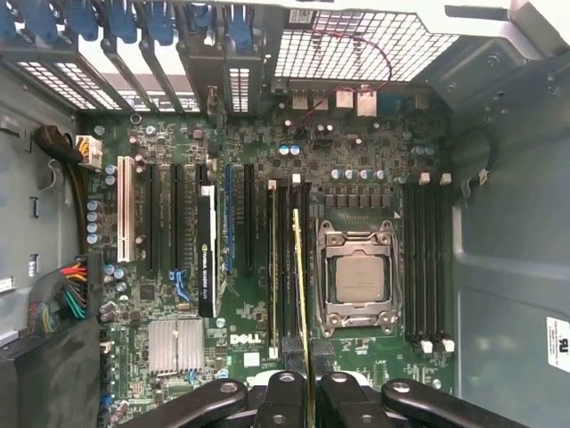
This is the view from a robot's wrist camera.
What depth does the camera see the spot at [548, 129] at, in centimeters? approx. 22.4 centimeters
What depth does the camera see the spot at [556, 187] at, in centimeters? approx. 22.0 centimeters
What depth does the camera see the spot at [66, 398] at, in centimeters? approx. 22.1 centimeters
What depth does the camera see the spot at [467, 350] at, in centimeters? approx. 30.8 centimeters
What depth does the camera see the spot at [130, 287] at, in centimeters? approx. 29.6 centimeters
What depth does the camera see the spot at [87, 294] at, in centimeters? approx. 27.0 centimeters
